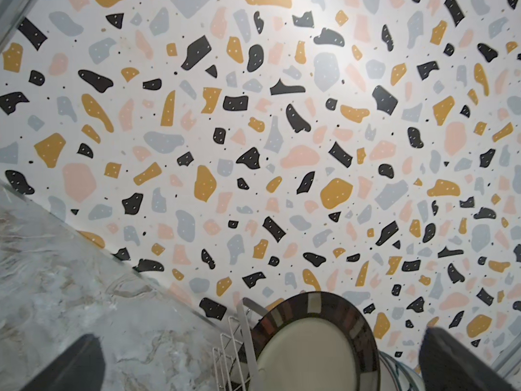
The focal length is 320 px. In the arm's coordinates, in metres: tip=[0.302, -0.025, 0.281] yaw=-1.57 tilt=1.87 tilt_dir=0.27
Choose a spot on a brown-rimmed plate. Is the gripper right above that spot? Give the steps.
Brown-rimmed plate: pixel (309, 368)
Going straight down, the gripper lands: below the image
Offset right in the image ≈ 0.208 m
Offset up in the image ≈ 0.347 m
Image right, in the arm's axes = (cos(yaw), sin(yaw)) = (cos(-1.57), sin(-1.57)) = (0.001, -1.000)
Image up, in the arm's axes = (-sin(yaw), cos(yaw)) = (1.000, 0.001)
Move = offset right × image right + offset up × image up = 0.208 × (0.001, -1.000) + 0.347 × (1.000, 0.001) = (0.347, -0.208) m
New position = tip + move = (0.302, -0.025) + (0.347, -0.208) = (0.649, -0.233) m
Distance to move = √(0.347² + (-0.208)²) = 0.405 m
Lined up (within 0.02 m)? 0.405 ≥ 0.02, so no
